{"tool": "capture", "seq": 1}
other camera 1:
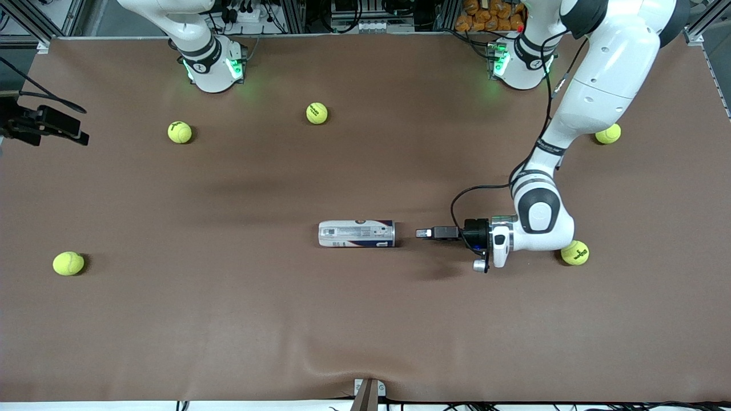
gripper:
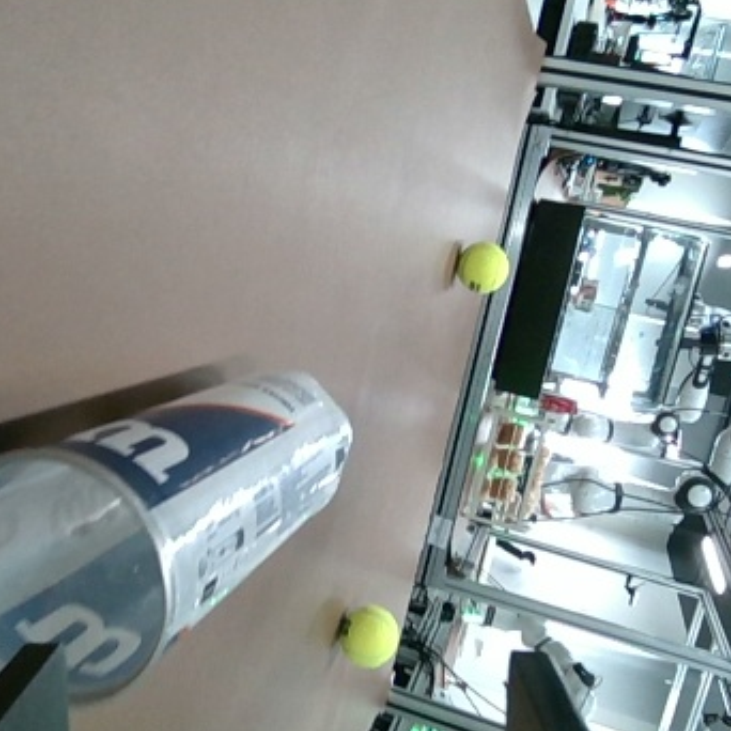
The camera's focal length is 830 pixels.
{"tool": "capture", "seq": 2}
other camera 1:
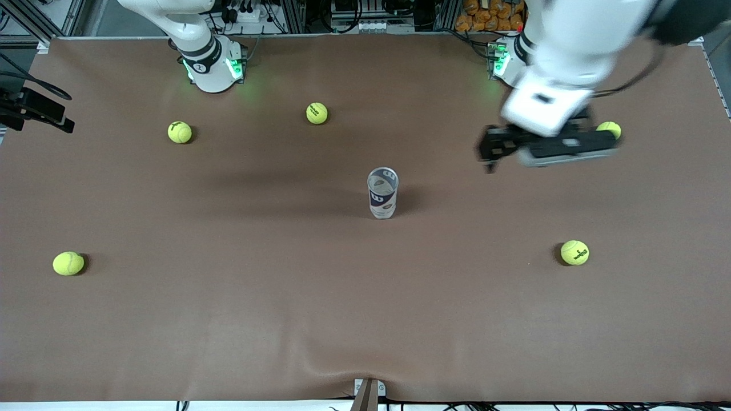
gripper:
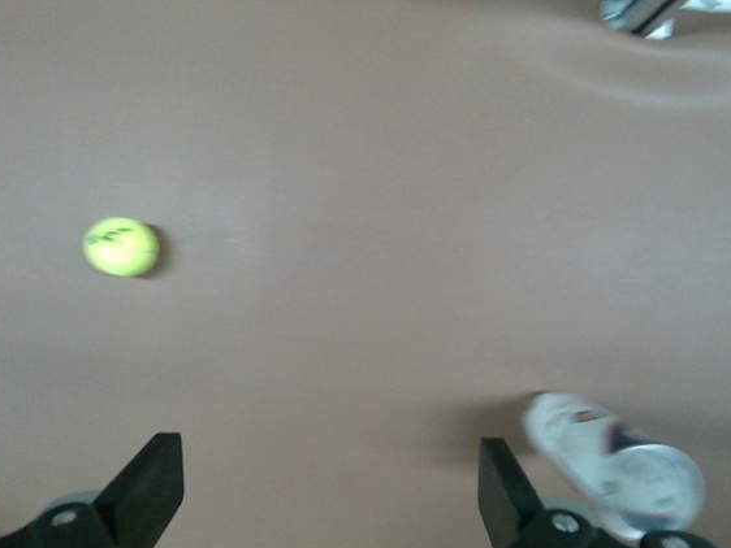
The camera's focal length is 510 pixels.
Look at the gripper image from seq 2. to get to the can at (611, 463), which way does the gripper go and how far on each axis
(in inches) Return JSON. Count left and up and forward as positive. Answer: {"left_in": -8.2, "up_in": -4.3, "forward_in": 8.8}
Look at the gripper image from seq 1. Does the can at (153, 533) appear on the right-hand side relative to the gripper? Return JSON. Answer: {"answer": false}
